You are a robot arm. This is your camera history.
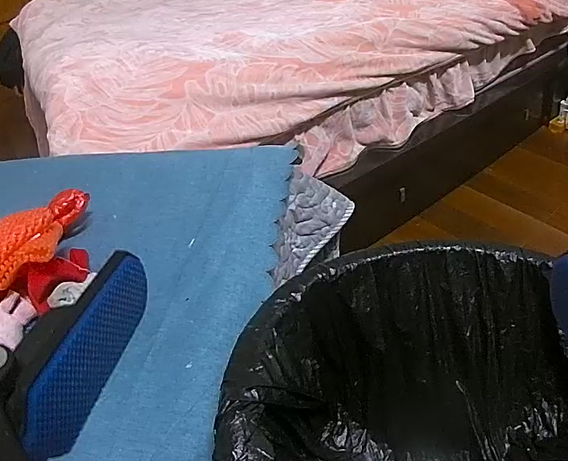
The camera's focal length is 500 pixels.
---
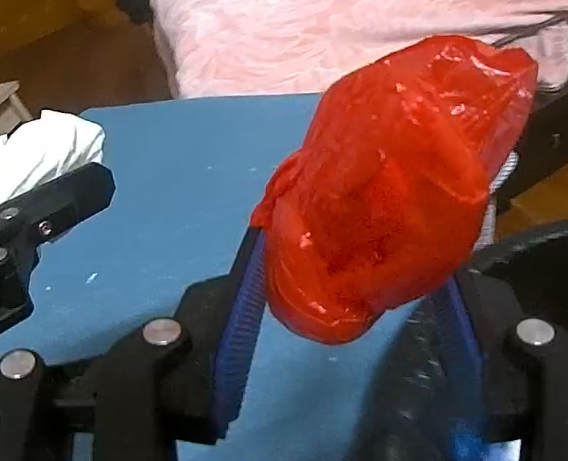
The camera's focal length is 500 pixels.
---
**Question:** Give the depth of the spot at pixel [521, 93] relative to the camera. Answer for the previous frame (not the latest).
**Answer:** 1.32 metres.

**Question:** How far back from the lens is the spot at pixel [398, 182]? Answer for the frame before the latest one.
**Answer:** 1.14 metres or so.

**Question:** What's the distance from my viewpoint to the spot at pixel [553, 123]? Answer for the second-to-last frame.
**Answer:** Roughly 1.50 metres from the viewpoint.

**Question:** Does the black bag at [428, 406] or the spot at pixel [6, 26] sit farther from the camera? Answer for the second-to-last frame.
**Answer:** Looks like the spot at pixel [6, 26].

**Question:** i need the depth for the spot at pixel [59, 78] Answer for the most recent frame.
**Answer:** Close to 2.48 metres.

